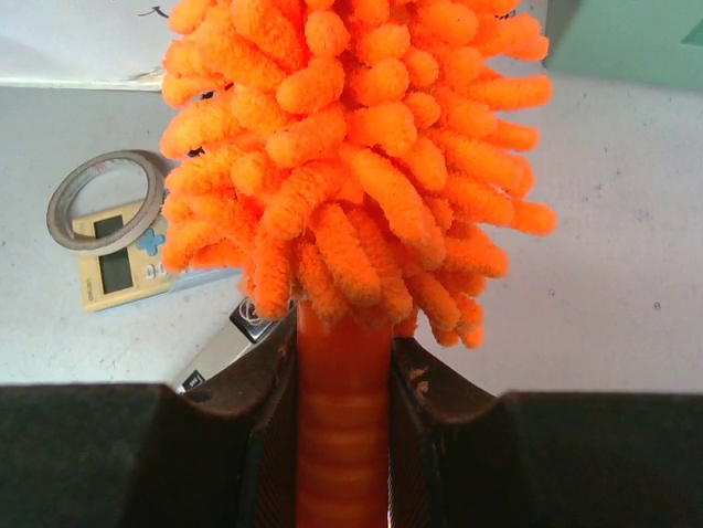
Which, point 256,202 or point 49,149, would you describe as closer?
point 256,202

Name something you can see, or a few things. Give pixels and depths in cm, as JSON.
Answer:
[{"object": "duster", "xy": [352, 165], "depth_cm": 8.7}]

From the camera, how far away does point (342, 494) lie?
101mm

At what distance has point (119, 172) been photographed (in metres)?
0.361

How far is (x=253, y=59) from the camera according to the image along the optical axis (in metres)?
0.081

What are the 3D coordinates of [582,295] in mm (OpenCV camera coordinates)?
(172, 24, 325)

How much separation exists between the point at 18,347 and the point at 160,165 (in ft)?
0.580

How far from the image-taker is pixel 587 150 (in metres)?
0.353

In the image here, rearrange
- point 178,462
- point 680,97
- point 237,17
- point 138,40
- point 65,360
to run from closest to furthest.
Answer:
point 178,462
point 237,17
point 138,40
point 65,360
point 680,97

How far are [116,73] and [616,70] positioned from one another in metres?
0.366

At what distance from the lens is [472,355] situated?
31.6 cm

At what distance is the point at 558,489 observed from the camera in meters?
0.032

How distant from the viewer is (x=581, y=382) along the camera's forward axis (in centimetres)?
31.0

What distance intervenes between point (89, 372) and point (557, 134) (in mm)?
411

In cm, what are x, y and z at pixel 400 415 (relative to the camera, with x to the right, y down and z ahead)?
(1.0, 3.0, 8.7)

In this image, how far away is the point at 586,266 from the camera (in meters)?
0.330

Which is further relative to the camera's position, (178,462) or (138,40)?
(138,40)

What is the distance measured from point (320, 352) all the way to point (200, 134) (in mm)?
54
